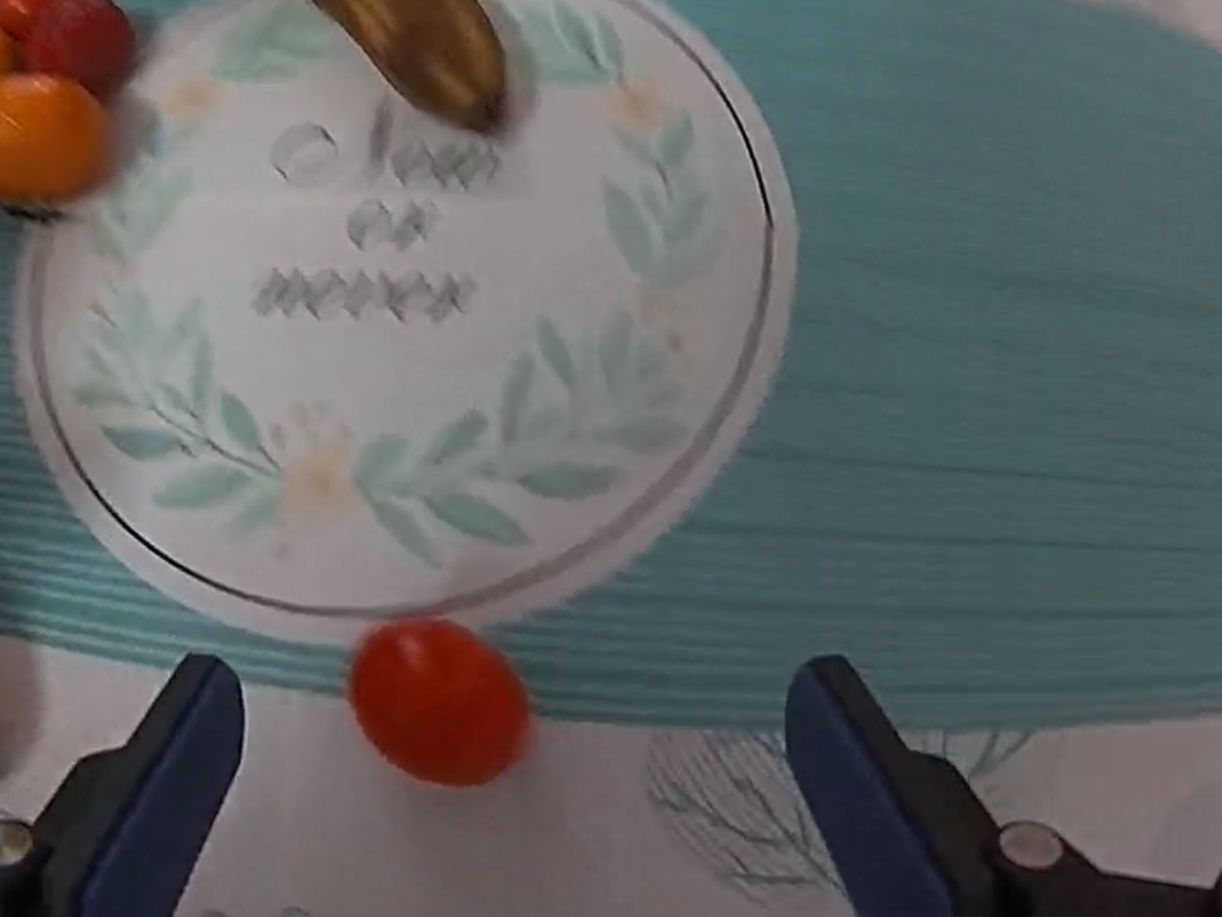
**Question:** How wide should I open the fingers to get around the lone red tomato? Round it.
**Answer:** 4cm.

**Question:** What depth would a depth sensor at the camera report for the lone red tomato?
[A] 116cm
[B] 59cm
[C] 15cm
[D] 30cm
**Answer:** C

